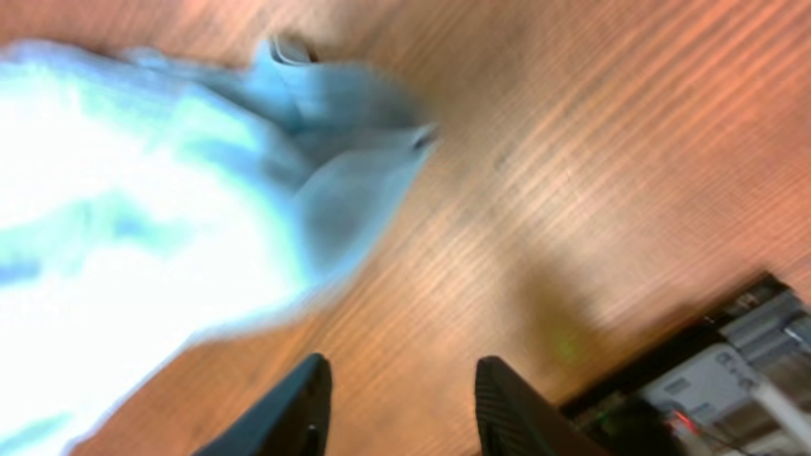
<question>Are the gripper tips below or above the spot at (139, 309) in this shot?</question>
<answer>Below</answer>
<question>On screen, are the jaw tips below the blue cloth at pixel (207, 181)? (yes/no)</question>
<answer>Yes</answer>
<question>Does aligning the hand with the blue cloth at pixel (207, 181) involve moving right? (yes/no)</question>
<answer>No</answer>
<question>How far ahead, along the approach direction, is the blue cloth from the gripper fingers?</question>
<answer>13.2 centimeters</answer>
